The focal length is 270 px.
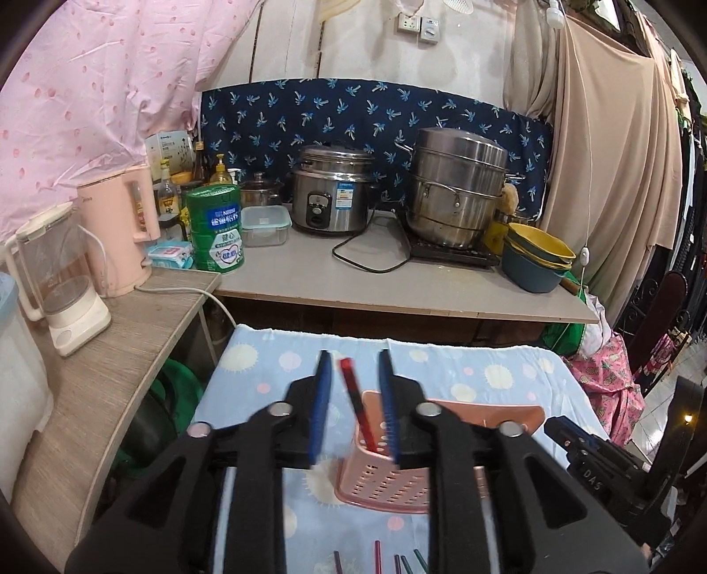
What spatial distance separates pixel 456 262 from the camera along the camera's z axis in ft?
2.41

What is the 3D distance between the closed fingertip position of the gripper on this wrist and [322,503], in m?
0.22

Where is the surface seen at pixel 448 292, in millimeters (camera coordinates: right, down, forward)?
(218, 14, 606)

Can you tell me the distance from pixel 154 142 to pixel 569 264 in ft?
4.42

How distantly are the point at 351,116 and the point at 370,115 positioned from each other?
0.07 metres

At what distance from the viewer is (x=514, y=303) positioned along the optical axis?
0.60 metres

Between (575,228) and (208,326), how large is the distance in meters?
1.36

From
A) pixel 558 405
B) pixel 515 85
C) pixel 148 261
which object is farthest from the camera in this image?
pixel 515 85

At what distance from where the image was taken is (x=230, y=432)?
65 mm

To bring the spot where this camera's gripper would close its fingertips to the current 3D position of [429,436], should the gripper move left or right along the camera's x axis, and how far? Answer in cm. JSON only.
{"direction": "right", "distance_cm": 2.1}

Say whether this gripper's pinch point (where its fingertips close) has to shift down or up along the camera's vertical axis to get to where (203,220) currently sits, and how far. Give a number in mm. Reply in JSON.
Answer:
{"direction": "up", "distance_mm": 171}

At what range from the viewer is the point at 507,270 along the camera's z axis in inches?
28.17

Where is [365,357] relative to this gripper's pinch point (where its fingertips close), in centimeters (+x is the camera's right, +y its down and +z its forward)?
(1.8, 8.0, 30.2)

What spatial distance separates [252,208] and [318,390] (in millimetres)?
800

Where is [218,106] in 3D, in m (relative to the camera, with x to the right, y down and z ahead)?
(-0.532, -0.705, 0.790)

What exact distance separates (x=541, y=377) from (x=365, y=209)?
0.66m

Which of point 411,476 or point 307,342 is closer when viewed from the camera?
point 411,476

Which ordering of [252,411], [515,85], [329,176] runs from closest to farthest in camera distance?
[252,411], [329,176], [515,85]

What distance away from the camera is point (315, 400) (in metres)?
0.08

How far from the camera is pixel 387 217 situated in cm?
105.1

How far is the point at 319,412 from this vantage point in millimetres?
78

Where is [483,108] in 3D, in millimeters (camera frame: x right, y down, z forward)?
(494, -680, 789)

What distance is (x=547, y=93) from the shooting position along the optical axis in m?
0.68

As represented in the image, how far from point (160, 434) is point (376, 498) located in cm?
50.2

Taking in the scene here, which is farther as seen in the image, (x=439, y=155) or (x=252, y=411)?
(x=439, y=155)

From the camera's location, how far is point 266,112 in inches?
32.34

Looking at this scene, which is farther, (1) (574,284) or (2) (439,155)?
(1) (574,284)
